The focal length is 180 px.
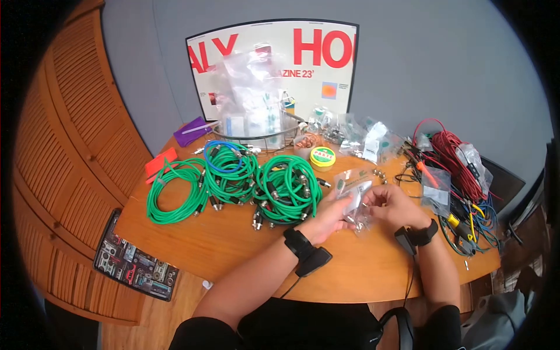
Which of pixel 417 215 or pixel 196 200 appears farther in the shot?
pixel 196 200

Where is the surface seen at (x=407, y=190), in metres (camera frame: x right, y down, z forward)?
(0.364, 0.021, 0.451)

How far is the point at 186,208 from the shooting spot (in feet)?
1.352

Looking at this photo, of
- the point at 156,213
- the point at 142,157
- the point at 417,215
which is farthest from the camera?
the point at 142,157

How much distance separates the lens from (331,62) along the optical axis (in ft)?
1.522

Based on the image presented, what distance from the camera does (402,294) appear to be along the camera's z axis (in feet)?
0.909

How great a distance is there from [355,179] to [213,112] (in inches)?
24.09

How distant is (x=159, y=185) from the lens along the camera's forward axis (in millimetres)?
467

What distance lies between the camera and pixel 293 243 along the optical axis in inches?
11.98

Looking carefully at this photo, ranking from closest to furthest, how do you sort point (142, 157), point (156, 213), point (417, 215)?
point (417, 215) → point (156, 213) → point (142, 157)

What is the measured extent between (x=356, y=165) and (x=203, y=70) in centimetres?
64.6

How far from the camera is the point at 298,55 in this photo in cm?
46.4

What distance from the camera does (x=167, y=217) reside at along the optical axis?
40.4 centimetres

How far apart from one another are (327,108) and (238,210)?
470mm

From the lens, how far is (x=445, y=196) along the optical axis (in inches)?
15.68

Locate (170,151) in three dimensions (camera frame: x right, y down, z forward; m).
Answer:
(-0.451, -0.122, 0.577)

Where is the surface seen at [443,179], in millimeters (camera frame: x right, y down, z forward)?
(525, -13, 425)

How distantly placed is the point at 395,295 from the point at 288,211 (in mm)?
314

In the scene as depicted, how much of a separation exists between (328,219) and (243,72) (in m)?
0.455

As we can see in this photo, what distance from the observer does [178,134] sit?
0.636 metres

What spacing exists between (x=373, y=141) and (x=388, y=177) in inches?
5.61
